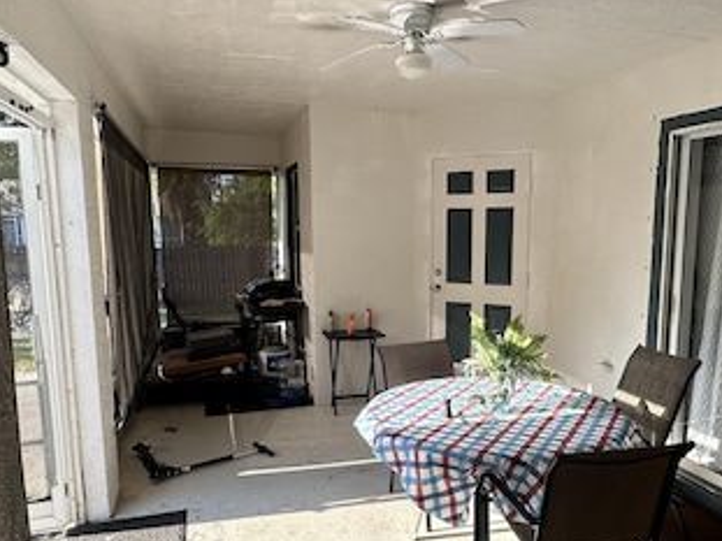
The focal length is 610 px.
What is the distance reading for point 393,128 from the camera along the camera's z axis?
16.3 feet

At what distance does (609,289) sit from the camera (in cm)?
388

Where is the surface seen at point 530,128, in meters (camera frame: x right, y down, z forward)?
(1.30, -1.05, 4.60)

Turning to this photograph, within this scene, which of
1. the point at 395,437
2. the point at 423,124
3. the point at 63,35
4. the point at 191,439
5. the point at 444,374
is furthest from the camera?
the point at 423,124

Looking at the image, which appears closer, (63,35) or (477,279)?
(63,35)

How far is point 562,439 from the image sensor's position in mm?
2191

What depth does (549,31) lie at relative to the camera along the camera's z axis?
2.99m

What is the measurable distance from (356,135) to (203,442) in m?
2.55

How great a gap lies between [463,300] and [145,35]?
9.77 feet

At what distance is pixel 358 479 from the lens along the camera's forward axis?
346 cm

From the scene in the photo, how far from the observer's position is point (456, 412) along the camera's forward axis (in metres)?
2.52

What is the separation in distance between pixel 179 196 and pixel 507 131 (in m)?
4.71

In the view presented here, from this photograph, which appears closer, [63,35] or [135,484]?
[63,35]

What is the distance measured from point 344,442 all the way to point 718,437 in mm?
2260

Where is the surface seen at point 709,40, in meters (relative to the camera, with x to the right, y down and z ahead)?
(1.77, -1.15, 3.03)

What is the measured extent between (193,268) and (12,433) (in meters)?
6.37

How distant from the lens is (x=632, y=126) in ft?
12.0

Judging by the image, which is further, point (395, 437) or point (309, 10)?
point (309, 10)

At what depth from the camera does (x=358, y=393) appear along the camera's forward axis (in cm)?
508

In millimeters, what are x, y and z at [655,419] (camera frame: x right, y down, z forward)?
(1364, 689, 2672)

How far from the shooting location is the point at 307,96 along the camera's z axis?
183 inches

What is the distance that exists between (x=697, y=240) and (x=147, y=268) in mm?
4540

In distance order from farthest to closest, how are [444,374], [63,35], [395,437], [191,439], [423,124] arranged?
[423,124] > [191,439] > [444,374] > [63,35] > [395,437]
